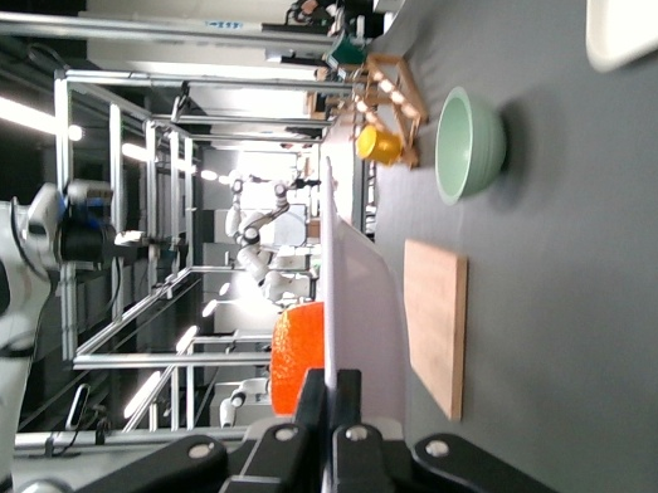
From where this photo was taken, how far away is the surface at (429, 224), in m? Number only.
0.874
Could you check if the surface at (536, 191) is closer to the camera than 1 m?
yep
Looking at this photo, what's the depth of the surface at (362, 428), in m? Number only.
0.123
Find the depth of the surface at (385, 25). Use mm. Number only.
1295
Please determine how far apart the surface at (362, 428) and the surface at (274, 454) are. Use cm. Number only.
2.3
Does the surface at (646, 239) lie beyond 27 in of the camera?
nope
